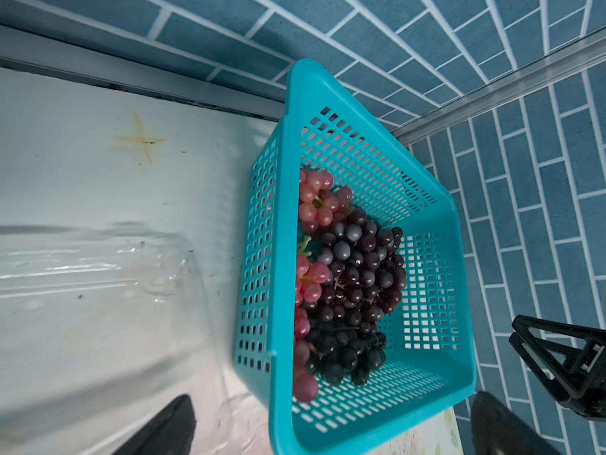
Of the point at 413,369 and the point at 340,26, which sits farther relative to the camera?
the point at 413,369

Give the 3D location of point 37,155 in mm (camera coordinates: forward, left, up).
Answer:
(191, 159, 41)

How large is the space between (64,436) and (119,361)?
0.134ft

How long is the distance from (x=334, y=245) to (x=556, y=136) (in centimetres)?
43.2

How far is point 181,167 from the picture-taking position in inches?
9.76

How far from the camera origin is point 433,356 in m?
0.400

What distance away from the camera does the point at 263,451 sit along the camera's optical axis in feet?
0.812

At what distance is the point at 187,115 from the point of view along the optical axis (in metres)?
0.260

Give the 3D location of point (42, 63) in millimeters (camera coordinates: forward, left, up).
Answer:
(209, 169, 101)

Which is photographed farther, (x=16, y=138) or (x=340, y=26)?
(x=340, y=26)

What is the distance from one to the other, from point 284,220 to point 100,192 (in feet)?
0.425

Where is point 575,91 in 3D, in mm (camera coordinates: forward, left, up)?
(400, -424, 199)

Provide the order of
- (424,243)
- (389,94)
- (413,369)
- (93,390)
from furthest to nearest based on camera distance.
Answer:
(424,243)
(389,94)
(413,369)
(93,390)

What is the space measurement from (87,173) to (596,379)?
420 millimetres

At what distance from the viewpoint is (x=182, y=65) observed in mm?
270

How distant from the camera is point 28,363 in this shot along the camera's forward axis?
16.9cm

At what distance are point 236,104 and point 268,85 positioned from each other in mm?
43

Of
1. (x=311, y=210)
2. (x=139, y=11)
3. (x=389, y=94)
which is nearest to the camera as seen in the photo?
(x=139, y=11)

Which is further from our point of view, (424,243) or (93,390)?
(424,243)

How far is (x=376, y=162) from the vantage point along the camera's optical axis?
0.319 metres

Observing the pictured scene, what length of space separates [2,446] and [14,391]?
0.95 inches

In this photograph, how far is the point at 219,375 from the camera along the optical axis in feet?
0.771

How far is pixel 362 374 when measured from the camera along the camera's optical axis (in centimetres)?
27.2
